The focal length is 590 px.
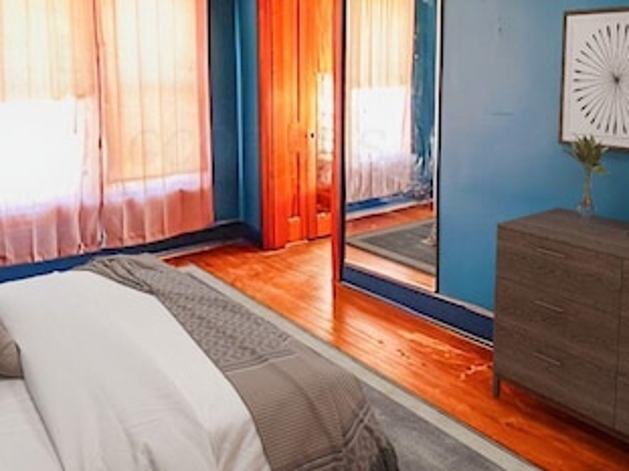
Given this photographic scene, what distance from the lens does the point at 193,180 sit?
4.86 meters

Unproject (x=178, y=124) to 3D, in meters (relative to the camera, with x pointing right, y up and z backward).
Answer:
(-1.12, 0.91, -4.66)

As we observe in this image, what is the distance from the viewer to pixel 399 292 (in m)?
4.03

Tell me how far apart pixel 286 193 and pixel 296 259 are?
1.96ft

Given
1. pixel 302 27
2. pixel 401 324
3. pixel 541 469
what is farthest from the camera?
pixel 302 27

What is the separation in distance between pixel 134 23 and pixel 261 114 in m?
1.27

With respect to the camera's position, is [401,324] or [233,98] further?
[233,98]

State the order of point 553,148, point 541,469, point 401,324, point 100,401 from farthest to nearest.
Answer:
point 401,324
point 553,148
point 541,469
point 100,401

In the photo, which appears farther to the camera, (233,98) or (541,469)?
(233,98)

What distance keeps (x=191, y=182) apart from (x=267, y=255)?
90cm

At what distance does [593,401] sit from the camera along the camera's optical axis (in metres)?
2.64

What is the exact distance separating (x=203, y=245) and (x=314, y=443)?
11.0 ft

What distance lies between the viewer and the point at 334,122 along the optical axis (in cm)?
422

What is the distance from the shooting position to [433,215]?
3.74m

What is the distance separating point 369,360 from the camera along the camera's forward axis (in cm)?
341

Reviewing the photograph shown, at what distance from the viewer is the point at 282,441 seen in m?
1.97

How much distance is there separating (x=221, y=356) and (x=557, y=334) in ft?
4.72

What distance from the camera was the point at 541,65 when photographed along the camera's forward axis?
3043 mm

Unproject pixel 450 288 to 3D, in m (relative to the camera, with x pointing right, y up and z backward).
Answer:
(0.79, -0.29, -3.73)

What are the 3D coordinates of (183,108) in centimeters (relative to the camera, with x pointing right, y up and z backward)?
(-108, 105, -465)

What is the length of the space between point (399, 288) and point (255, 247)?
1652 mm

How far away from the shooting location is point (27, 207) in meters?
4.03
